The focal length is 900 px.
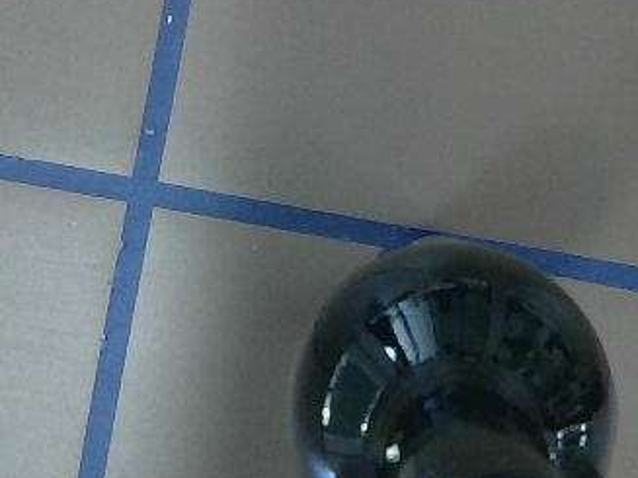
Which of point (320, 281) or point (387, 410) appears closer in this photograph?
point (387, 410)

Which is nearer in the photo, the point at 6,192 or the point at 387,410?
the point at 387,410

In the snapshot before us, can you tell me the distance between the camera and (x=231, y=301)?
36.0 centimetres

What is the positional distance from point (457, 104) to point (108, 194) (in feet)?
0.458

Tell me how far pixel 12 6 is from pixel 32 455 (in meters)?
0.174

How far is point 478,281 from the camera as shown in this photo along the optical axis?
192mm

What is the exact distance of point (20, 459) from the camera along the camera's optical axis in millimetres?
370

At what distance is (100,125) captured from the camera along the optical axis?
0.353 metres

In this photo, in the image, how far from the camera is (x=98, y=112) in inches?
13.86

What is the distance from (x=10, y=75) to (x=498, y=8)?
188 mm

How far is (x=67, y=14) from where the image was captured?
348 mm

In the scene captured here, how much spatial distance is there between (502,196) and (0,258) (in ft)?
0.643

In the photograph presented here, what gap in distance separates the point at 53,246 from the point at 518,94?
0.190 meters

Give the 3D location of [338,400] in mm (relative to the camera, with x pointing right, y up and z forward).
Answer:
(4, -33, 187)

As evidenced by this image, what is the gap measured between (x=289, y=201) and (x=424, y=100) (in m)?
0.066

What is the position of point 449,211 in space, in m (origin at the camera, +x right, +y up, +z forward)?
(0.052, 0.011, 0.354)

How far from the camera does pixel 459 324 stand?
18.4 centimetres

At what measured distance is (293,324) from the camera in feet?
1.184

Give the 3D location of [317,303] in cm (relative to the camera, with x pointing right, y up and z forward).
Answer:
(-0.1, -2.5, 36.0)

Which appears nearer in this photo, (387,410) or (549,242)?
(387,410)

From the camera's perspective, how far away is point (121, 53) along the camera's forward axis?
34.9 centimetres
